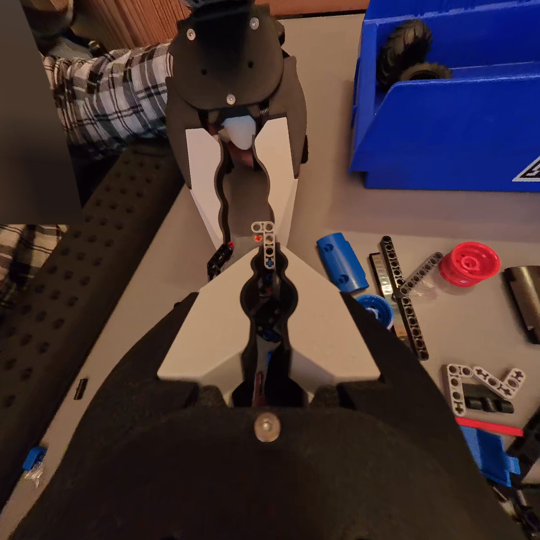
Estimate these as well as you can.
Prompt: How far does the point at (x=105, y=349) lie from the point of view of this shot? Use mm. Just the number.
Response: 211

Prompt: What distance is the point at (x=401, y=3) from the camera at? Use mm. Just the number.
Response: 237

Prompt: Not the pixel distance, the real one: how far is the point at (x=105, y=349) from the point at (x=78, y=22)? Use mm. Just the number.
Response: 581

